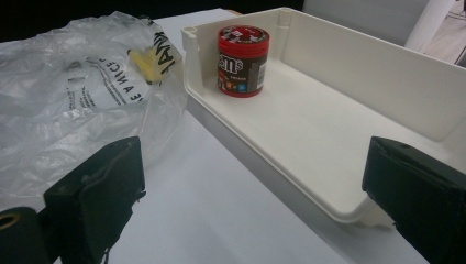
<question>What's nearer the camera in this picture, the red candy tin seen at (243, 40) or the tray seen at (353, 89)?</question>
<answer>The red candy tin is nearer the lens.</answer>
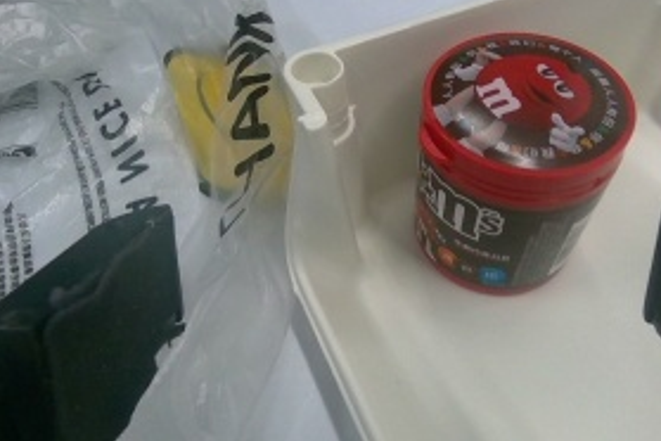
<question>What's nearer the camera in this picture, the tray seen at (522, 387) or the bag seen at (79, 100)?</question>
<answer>The tray is nearer the lens.</answer>
